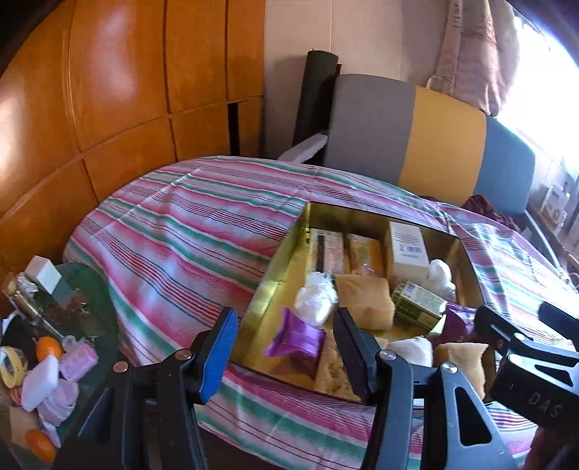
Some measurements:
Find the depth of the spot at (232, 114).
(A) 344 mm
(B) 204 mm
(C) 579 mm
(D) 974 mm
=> D
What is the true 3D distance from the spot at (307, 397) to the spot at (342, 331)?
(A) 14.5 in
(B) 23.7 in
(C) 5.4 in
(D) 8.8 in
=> C
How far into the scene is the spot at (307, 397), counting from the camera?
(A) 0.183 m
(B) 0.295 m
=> A
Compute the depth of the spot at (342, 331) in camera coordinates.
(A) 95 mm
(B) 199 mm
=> A
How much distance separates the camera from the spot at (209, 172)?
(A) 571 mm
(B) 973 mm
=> A
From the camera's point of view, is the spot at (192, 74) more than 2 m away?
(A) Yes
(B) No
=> B
